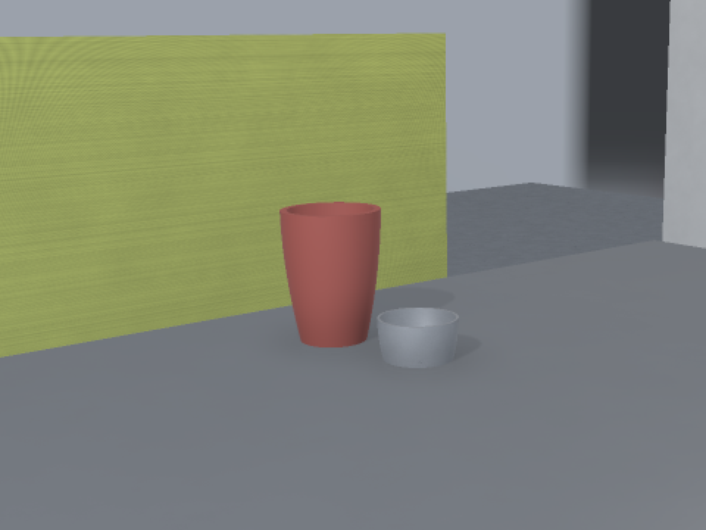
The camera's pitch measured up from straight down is 79°.
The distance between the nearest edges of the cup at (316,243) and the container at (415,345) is 2.1 cm.
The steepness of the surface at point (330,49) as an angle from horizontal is 90°.
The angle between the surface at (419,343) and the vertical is 6°.
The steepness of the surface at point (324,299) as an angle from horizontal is 81°.
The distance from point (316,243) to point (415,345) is 9.2 cm.
